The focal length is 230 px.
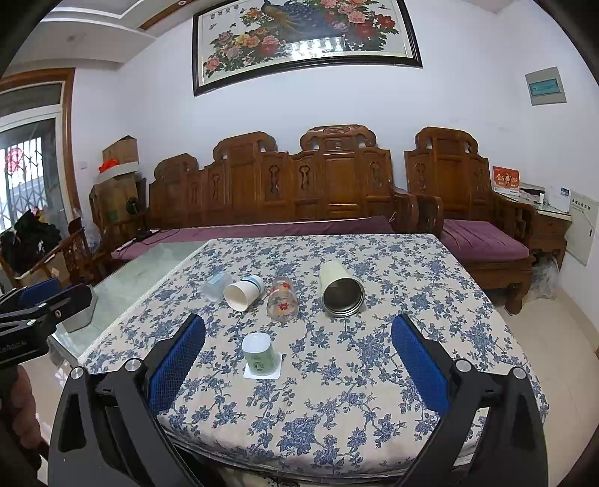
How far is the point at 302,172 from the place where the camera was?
1541mm

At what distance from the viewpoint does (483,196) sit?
1235 millimetres

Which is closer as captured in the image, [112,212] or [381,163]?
[381,163]

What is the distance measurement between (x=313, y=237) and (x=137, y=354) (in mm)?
747

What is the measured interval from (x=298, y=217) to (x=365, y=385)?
4.500 ft

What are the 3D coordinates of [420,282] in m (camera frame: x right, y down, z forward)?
(0.323, 0.079, 0.546)

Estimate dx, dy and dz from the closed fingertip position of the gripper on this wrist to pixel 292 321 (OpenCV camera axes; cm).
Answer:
(-1.2, 11.0, 34.7)

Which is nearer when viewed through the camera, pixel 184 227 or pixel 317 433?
pixel 317 433

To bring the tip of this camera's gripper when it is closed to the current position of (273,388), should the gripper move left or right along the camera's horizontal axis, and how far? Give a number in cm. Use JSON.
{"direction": "left", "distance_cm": 4.0}

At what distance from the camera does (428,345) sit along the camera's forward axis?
8.1 cm

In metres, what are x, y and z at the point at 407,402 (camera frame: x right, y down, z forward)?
(0.162, 0.222, 0.261)

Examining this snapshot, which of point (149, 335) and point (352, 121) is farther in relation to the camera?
point (352, 121)

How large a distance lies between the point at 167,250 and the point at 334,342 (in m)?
0.934

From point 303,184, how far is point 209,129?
3.066ft

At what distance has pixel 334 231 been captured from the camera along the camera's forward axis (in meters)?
1.312

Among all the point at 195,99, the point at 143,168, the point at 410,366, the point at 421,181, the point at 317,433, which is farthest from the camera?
the point at 143,168

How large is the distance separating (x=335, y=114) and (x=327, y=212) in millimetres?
719

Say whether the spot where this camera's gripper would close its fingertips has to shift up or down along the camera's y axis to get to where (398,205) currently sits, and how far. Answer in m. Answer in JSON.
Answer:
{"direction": "up", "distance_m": 0.296}

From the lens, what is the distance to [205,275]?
71.3 cm

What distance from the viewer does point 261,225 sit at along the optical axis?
5.255ft

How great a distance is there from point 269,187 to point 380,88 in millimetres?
1107

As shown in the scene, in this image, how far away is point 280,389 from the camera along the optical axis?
32.1 centimetres

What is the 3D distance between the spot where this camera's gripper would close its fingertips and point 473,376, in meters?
0.097

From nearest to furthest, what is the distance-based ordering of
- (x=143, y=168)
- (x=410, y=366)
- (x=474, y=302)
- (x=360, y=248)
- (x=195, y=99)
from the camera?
1. (x=410, y=366)
2. (x=474, y=302)
3. (x=360, y=248)
4. (x=195, y=99)
5. (x=143, y=168)

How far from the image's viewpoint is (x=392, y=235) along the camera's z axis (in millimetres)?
871

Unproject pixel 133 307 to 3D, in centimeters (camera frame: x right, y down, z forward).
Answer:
(-49.3, 16.4, 55.0)

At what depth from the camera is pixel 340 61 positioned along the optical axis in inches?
47.98
